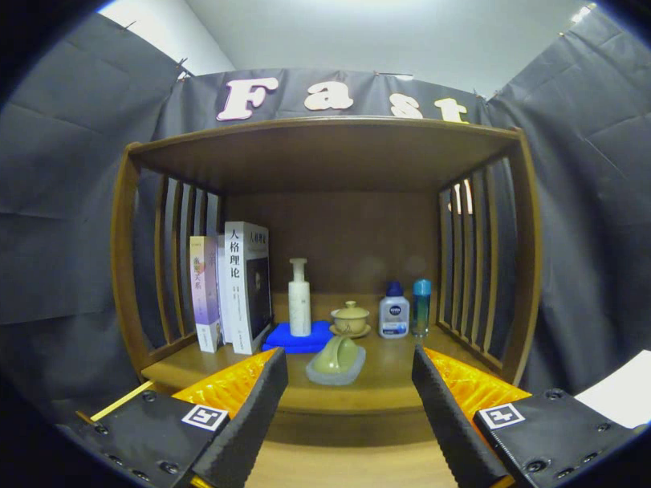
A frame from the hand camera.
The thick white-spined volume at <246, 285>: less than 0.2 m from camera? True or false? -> false
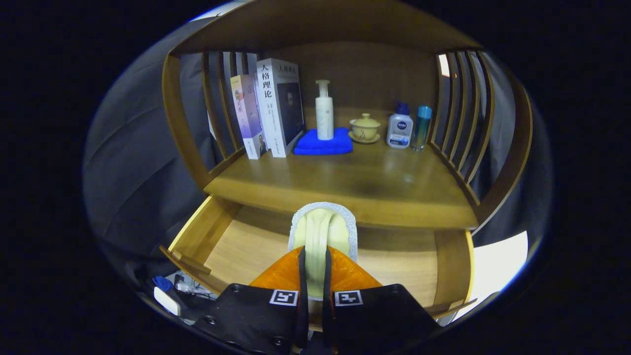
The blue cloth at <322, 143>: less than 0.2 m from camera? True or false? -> false
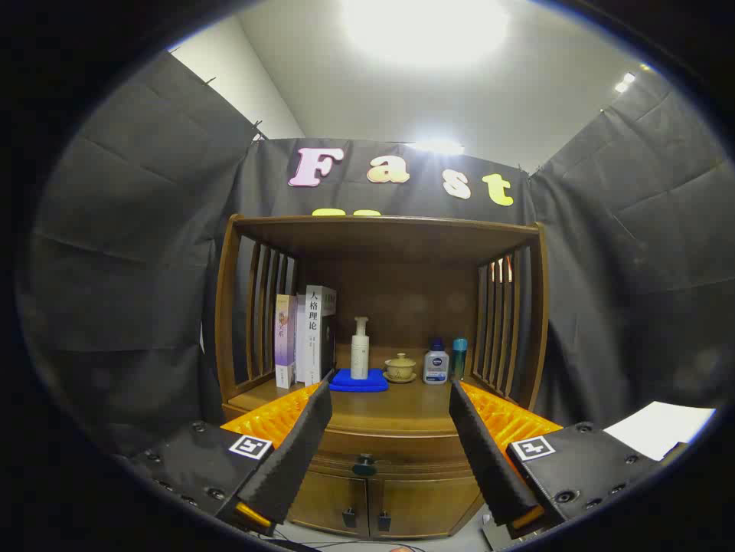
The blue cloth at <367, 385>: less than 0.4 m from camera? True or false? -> false
